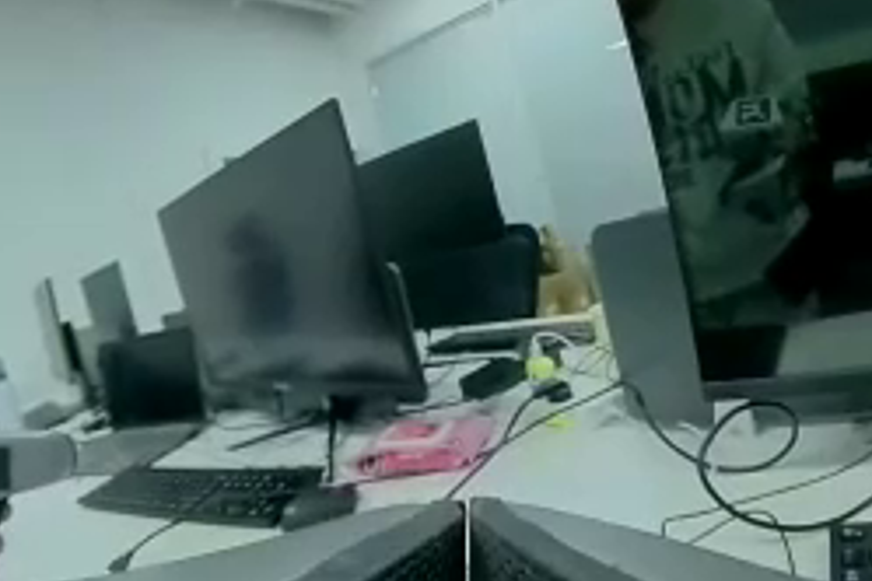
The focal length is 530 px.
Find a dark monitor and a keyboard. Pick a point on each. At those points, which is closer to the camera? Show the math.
Dark monitor: at (295, 309), depth ≈ 71.5 cm
Keyboard: at (204, 498), depth ≈ 63.0 cm
Depths: 63.0 < 71.5
Closer: keyboard
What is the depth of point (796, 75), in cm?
31.6
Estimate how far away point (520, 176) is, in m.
3.23
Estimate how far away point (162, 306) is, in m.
2.65
